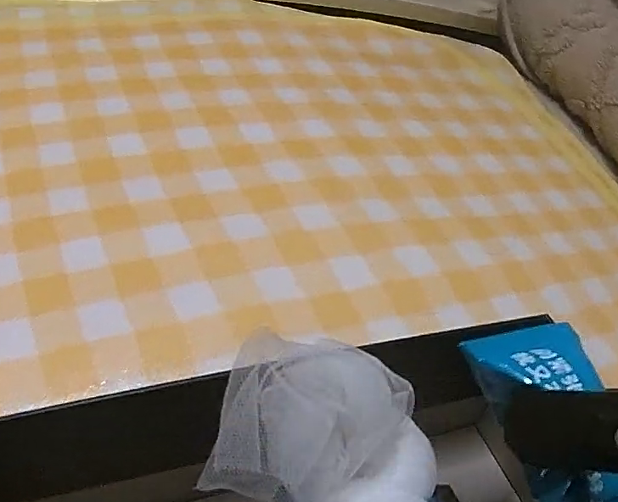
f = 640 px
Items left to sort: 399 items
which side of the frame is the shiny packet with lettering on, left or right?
right side

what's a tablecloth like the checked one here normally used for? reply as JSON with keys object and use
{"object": "tablecloth", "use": "covering and protecting a table"}

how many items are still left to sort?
399 items

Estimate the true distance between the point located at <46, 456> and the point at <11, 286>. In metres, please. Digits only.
0.116

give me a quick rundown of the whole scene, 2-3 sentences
A yellow and white checked cover fills most of the view, with a dark edge running along its near side. In front of that edge are a white rounded item with sheer white mesh over it and a shiny blue packet with white lettering, partly hidden by a black part at the right. A beige quilted item sits in the top right corner.

